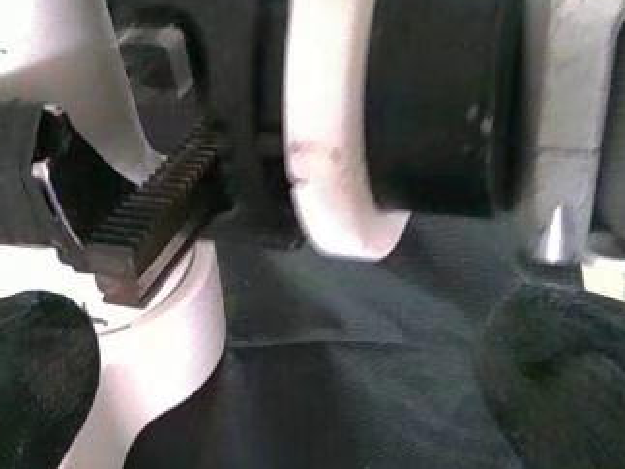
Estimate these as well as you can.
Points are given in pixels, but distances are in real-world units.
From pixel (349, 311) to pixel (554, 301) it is 15.7 cm.
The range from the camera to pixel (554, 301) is 9.0 cm.
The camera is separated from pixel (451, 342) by 23.5 cm.
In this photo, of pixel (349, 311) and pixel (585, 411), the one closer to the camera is pixel (585, 411).
